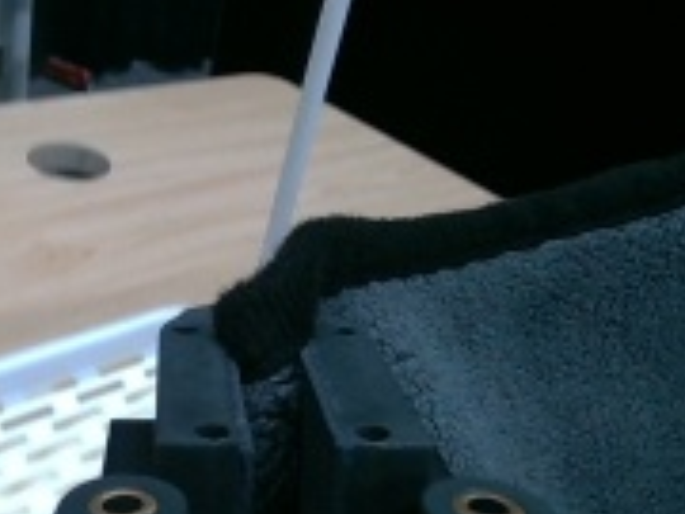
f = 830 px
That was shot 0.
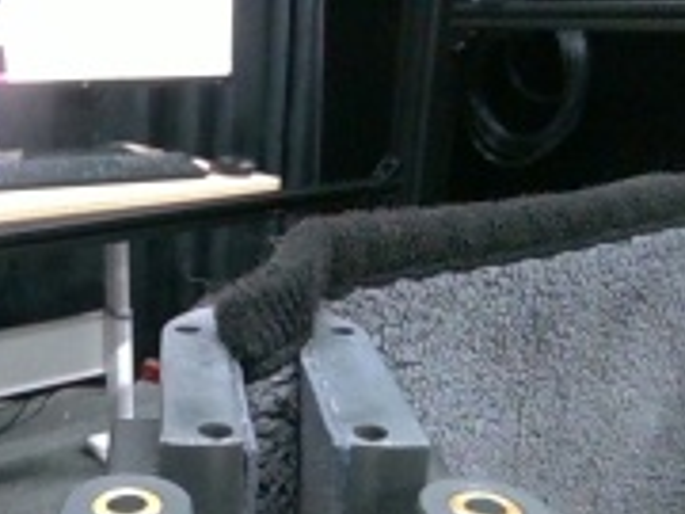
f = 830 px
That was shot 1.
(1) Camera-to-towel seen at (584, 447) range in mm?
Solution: 160
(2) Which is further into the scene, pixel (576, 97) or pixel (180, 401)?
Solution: pixel (576, 97)
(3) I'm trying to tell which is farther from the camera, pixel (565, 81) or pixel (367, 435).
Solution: pixel (565, 81)
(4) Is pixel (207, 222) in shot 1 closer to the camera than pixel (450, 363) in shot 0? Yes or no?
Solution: no
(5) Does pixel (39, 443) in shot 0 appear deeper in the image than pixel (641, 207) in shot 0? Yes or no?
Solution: yes
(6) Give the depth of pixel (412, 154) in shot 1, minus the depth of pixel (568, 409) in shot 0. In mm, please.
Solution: 1326
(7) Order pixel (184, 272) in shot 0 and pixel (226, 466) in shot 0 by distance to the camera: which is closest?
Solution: pixel (226, 466) in shot 0
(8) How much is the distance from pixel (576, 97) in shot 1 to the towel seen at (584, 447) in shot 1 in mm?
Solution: 1357
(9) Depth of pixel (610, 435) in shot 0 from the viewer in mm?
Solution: 158
